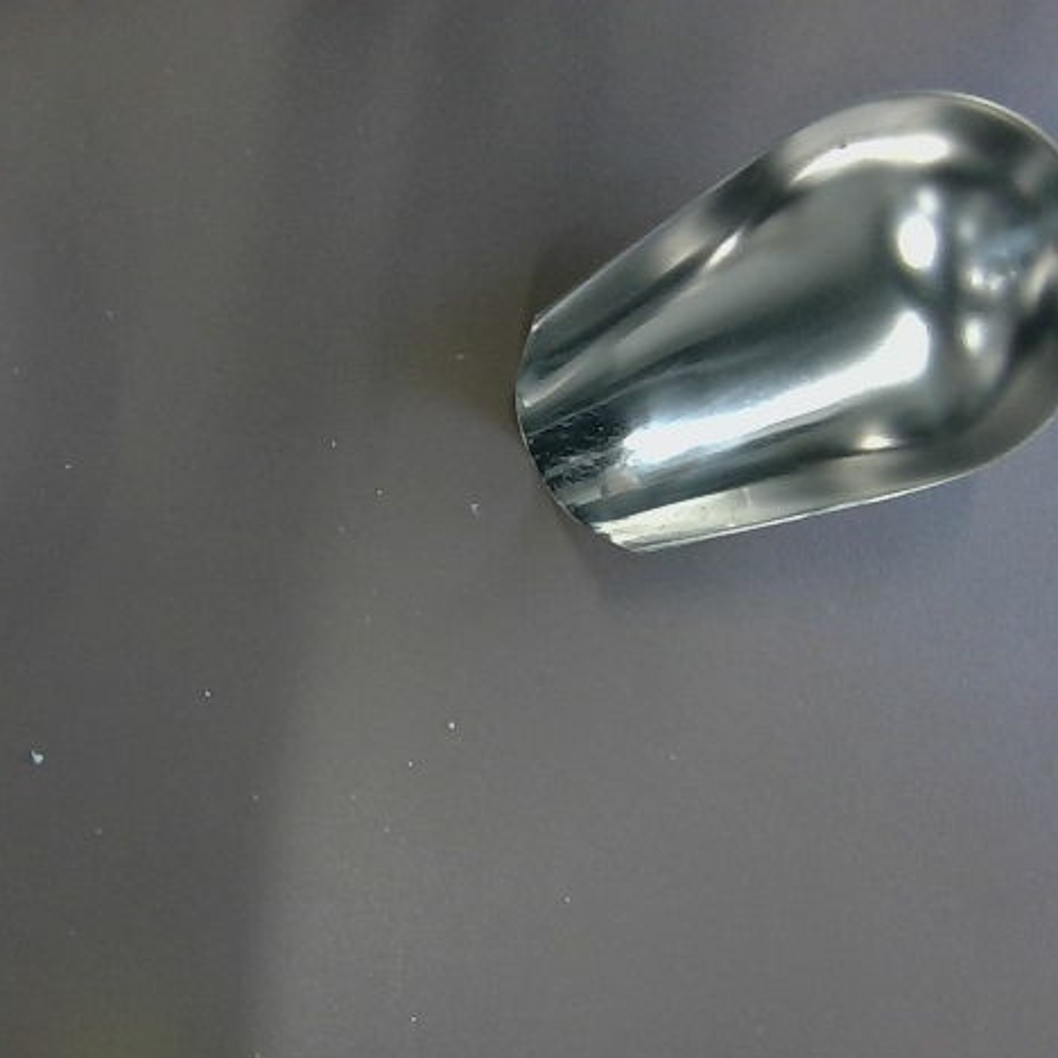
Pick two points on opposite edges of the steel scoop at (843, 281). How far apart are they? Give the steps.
Actual size: about 9.9 cm
Edges: (794, 133), (912, 489)
Size in pixels = sqrt((912 - 794)^2 + (489 - 133)^2) = 375 px
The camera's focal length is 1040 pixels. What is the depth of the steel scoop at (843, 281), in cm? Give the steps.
Depth = focal length * actual size / size in pixels = 1040 * 9.9 / 375 = 27.5 cm
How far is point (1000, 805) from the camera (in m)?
0.309
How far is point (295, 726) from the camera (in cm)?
30.0
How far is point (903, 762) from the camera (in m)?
0.307
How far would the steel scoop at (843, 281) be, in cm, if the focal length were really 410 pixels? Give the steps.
Depth = focal length * actual size / size in pixels = 410 * 9.9 / 375 = 10.8 cm
